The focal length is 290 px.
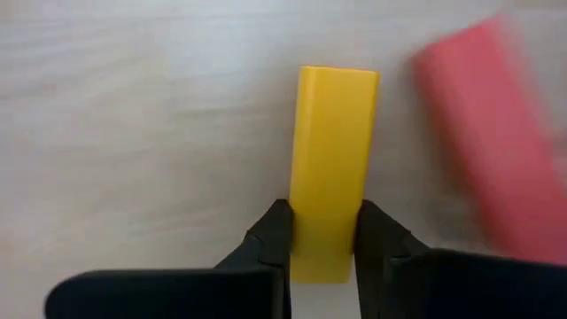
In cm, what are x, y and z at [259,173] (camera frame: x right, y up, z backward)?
(-1.0, -0.5, -11.4)

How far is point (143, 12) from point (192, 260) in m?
0.101

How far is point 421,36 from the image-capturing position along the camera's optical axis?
0.097 m

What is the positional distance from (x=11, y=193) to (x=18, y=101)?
0.042 meters

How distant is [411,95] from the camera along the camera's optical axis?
0.103m

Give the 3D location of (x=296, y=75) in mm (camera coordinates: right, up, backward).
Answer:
(4, 31, -103)

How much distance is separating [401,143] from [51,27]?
136 mm

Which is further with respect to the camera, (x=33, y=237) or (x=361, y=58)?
(x=33, y=237)

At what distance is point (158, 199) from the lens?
120 mm

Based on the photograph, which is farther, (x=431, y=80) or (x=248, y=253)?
(x=431, y=80)

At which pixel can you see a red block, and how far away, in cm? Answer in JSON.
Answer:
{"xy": [496, 133], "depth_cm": 9.1}

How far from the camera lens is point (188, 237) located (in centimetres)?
12.4

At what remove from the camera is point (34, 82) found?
110 millimetres

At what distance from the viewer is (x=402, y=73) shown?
101 mm

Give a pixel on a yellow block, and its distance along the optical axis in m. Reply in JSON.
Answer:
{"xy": [334, 151], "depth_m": 0.091}

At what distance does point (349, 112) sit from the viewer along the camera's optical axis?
88 millimetres

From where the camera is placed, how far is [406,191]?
113 mm

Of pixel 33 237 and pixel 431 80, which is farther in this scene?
pixel 33 237

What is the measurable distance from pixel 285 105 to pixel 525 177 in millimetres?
84
